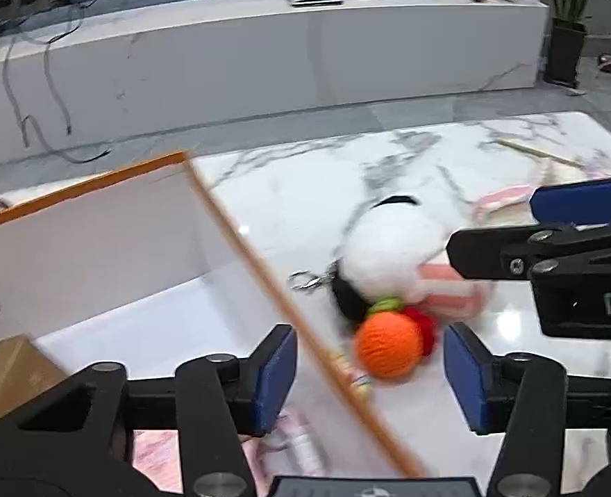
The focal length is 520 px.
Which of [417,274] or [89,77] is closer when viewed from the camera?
[417,274]

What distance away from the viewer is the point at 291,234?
0.447 meters

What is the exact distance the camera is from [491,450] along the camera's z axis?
11.33 inches

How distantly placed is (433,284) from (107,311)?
0.242 m

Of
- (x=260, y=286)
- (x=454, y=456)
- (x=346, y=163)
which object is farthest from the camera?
(x=346, y=163)

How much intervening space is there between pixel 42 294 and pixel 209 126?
3.775ft

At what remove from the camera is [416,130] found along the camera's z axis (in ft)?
1.898

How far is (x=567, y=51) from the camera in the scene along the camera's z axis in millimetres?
1541

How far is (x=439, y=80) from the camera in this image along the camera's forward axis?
1499 millimetres

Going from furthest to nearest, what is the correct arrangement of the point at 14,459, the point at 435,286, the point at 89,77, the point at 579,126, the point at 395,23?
the point at 395,23
the point at 89,77
the point at 579,126
the point at 435,286
the point at 14,459

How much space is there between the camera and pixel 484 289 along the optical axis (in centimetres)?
32.1

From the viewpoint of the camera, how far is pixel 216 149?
133.6 cm

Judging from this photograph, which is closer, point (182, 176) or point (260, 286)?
point (260, 286)

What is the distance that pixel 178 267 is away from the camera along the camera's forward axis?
1.278 feet

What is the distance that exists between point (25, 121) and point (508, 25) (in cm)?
146.5

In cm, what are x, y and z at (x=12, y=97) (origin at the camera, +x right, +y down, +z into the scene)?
(-81.3, -38.8, 121.2)

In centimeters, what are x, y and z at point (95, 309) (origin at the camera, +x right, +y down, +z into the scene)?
(-16.1, 4.8, 37.2)

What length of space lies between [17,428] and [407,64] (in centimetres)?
152.5

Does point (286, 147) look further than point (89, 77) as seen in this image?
No

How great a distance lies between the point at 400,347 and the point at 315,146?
302 mm

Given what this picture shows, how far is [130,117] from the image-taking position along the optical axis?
1.353m

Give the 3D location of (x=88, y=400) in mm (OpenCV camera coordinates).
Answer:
(-43, 29, 91)

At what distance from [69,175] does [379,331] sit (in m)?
1.195
